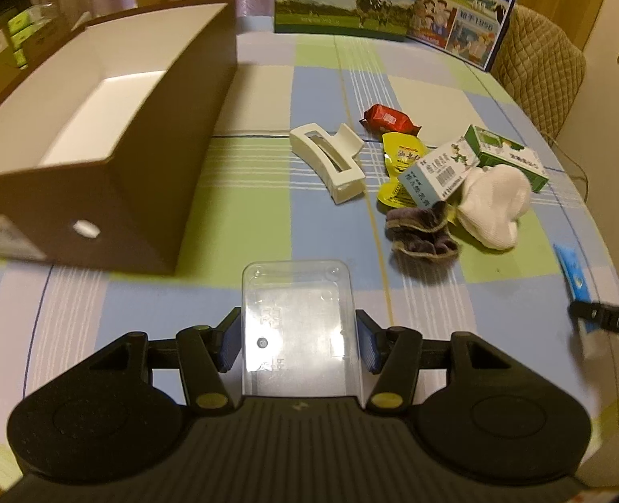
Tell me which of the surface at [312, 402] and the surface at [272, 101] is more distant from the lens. surface at [272, 101]
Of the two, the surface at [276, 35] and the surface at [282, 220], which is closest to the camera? surface at [282, 220]
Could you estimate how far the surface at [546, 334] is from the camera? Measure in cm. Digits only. 20.4
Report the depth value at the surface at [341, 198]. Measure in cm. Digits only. 24.9
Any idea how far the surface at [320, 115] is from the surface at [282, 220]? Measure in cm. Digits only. 15.5
